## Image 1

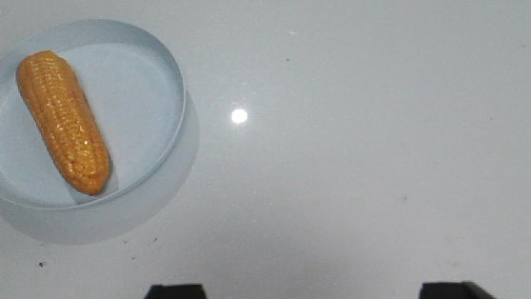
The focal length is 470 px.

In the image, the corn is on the left.
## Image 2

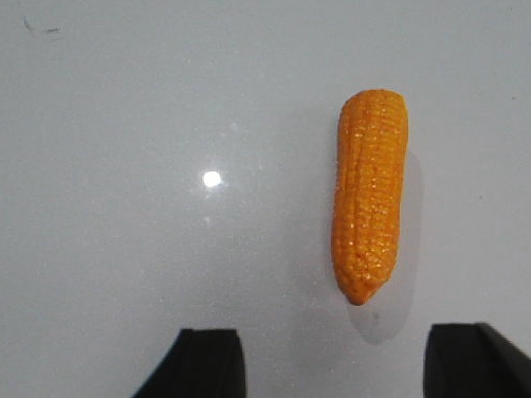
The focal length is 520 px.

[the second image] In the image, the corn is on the right.
